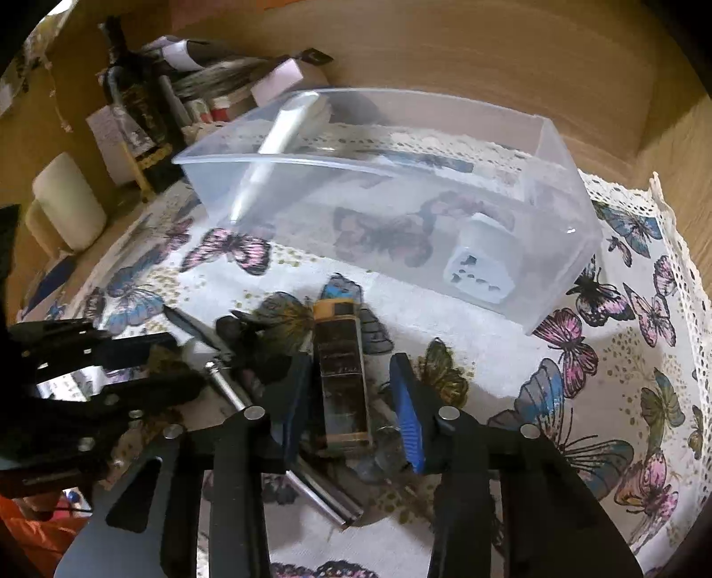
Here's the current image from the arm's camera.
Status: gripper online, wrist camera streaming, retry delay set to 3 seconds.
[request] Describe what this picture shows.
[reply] A black gripper reaches over a table with a butterfly-patterned cloth, where several small items lie in front of a clear plastic bin.
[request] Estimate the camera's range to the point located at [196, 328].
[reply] The point located at [196, 328] is at a depth of 15.3 cm.
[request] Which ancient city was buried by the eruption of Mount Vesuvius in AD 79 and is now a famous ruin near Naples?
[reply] The city was Pompeii.
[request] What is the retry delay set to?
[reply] 3 seconds
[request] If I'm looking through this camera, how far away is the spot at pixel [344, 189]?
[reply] From where the picture was taken, the spot at pixel [344, 189] is about 12.0 cm away.
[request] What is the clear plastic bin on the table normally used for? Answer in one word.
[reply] Storage
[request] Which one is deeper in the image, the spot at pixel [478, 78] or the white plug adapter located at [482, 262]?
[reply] As for the white plug adapter located at [482, 262] and the spot at pixel [478, 78], the farther away is the spot at pixel [478, 78].
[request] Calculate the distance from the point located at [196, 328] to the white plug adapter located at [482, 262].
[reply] The distance of the point located at [196, 328] from the white plug adapter located at [482, 262] is about 16.6 cm.
